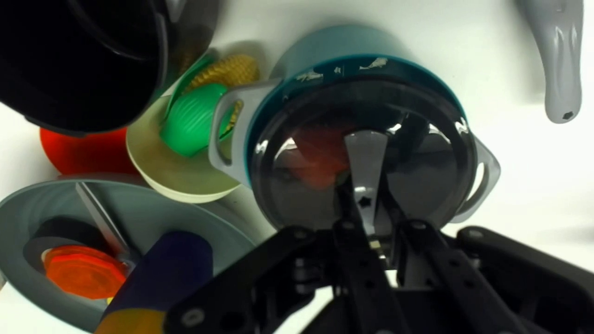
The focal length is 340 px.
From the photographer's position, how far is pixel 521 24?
0.209 m

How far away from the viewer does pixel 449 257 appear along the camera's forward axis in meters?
0.101

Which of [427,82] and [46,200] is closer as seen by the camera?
[427,82]

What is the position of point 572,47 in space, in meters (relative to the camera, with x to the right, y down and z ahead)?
(0.154, -0.068, 0.192)

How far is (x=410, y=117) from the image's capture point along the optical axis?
0.491 feet

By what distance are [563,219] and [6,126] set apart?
1.515 ft

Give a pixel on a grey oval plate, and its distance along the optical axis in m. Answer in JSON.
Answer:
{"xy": [28, 204], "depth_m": 0.272}

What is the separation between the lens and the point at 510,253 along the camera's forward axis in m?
0.109

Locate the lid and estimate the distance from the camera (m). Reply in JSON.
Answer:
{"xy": [301, 200], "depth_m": 0.174}

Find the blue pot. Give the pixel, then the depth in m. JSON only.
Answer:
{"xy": [343, 44], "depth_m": 0.166}

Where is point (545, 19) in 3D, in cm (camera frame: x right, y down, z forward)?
(13.5, -8.2, 18.7)

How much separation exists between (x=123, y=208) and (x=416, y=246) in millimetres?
251

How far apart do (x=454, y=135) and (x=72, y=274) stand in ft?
1.049

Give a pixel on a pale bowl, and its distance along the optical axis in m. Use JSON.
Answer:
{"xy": [185, 181], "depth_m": 0.207}

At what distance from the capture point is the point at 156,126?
0.705 ft

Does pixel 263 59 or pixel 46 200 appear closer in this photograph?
pixel 263 59

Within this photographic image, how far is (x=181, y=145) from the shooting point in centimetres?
21.8

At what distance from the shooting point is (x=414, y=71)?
0.146 metres

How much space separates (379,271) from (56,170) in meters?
0.294

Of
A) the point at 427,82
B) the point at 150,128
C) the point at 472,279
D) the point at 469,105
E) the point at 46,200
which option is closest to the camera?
the point at 472,279

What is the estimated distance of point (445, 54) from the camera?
0.220 m
